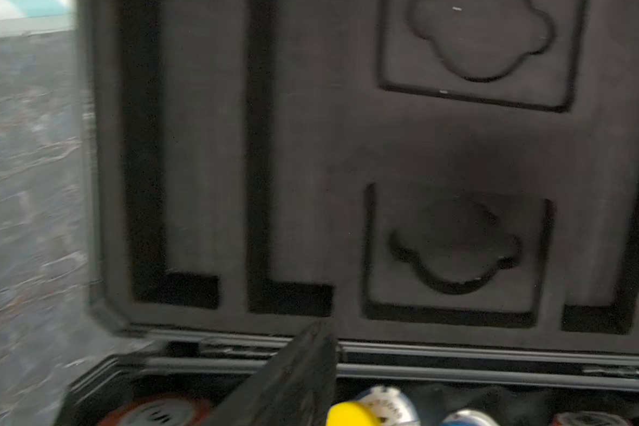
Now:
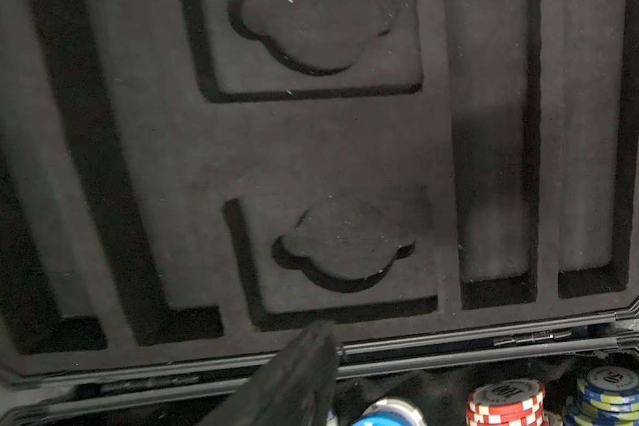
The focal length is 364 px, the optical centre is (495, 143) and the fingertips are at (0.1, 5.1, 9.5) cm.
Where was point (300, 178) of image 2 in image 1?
[436, 174]
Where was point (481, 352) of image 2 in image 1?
[564, 376]
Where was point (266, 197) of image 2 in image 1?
[400, 186]
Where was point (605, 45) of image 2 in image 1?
out of view
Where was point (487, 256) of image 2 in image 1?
[579, 282]
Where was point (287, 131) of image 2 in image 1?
[440, 128]
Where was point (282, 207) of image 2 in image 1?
[411, 199]
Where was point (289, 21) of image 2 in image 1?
[450, 27]
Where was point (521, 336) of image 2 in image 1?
[610, 368]
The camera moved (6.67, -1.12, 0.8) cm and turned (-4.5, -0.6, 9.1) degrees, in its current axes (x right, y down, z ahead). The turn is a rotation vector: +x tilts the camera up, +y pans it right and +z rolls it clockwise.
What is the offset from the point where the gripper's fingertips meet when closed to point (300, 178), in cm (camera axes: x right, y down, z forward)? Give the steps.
Match in image 1: (436, 174)
Lens distortion: small
Corrected for the turn = (436, 174) rotated by (4.5, 0.6, -9.1) degrees = (444, 154)
Shift in x = 444 - 300 = 144 px
Pixels from centre = 444 - 495 = -51 px
Depth = (focal length · move right - pixels from centre · move ahead) / shift = (364 · 6.67 - (-51) · 0.8) / 144 = (2427.88 - (-40.8)) / 144 = 2468.68 / 144 = 17.1 cm
Right of the camera = (x - centre x) · depth / focal length = (300 - 495) · 17.1 / 364 = -9.2 cm
Down from the camera = (y - centre y) · depth / focal length = (178 - 143) · 17.1 / 364 = 1.6 cm
Offset = (right, down, depth) - fingertips = (-9.2, 1.6, 17.1) - (0.1, 5.1, 9.5) = (-9.3, -3.5, 7.6) cm
Between the fingers? no
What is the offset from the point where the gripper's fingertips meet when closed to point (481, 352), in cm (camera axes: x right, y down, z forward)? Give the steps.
Match in image 1: (564, 376)
Lens distortion: small
Corrected for the turn = (564, 376) rotated by (4.5, 0.6, -9.1) degrees = (597, 325)
Shift in x = 597 - 481 = 116 px
Pixels from centre = 597 - 495 = 102 px
Depth = (focal length · move right - pixels from centre · move ahead) / shift = (364 · 6.67 - 102 · 0.8) / 116 = (2427.88 - 81.6) / 116 = 2346.28 / 116 = 20.2 cm
Right of the camera ≈ -0.8 cm
Down from the camera ≈ 10.8 cm
Offset = (right, down, depth) - fingertips = (-0.8, 10.8, 20.2) - (0.1, 5.1, 9.5) = (-0.9, 5.7, 10.7) cm
Between the fingers? no
